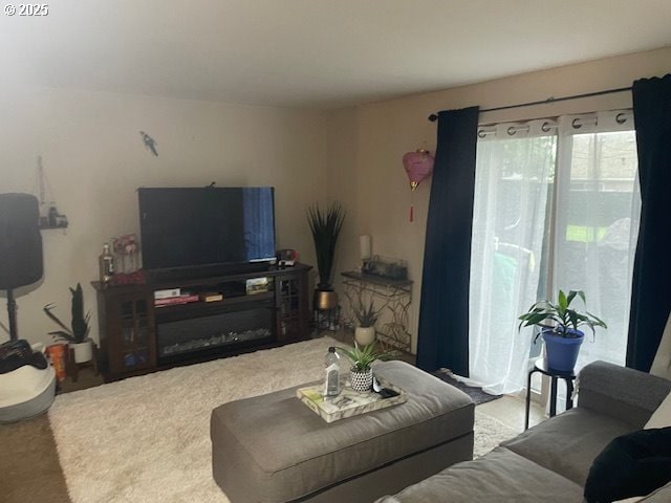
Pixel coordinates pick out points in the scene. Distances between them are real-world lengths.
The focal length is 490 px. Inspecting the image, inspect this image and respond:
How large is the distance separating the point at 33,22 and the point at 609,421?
3.16 meters

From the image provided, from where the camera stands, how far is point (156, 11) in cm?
204

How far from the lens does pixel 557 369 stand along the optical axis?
2670 millimetres

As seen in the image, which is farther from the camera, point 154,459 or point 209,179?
point 209,179

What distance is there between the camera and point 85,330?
3.92 meters

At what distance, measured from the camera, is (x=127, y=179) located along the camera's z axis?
13.8ft

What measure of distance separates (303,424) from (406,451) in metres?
0.49

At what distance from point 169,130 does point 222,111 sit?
54 cm

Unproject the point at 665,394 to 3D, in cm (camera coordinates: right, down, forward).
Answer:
(146, 63, 217)

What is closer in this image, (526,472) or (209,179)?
(526,472)

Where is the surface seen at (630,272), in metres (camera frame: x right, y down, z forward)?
(1.70, 0.12, 2.82)

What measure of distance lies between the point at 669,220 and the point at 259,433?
7.60 feet

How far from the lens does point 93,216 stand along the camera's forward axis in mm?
4086

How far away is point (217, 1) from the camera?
194cm

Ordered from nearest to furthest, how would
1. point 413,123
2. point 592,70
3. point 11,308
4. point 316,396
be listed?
point 316,396 → point 592,70 → point 11,308 → point 413,123

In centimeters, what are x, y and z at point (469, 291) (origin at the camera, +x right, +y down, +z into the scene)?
(103, 31, 376)

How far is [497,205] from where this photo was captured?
354 centimetres

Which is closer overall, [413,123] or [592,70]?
[592,70]

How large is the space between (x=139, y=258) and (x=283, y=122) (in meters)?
1.95

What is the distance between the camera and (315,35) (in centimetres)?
238

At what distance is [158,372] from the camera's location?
392 centimetres

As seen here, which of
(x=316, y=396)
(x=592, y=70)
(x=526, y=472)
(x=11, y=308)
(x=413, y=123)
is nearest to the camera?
(x=526, y=472)

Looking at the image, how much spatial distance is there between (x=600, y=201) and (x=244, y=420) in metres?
2.39
